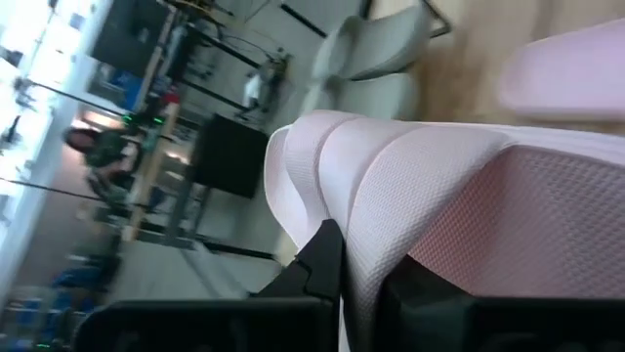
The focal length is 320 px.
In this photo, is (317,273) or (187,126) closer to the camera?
(317,273)

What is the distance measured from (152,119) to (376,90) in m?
3.31

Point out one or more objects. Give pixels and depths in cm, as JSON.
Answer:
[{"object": "strap", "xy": [332, 161], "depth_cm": 12.2}]

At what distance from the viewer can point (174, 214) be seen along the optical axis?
3.00 m

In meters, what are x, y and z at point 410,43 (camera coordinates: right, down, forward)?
(0.115, -0.164, 0.382)

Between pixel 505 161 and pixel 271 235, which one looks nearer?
pixel 505 161

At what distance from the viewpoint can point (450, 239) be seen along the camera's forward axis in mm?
111

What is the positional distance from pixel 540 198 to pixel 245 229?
9.646ft

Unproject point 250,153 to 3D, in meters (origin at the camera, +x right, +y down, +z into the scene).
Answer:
(-0.614, -0.242, 2.990)

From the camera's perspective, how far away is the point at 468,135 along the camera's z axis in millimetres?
89

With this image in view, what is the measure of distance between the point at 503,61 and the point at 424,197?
0.39 metres

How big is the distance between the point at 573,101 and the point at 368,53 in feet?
0.85

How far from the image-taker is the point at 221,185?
2842 mm

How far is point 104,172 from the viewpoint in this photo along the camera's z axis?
10.474ft

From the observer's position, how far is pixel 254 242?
8.886 ft

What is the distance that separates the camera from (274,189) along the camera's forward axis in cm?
22.5

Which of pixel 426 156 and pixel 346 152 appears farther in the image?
pixel 346 152

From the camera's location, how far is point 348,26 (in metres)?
0.47
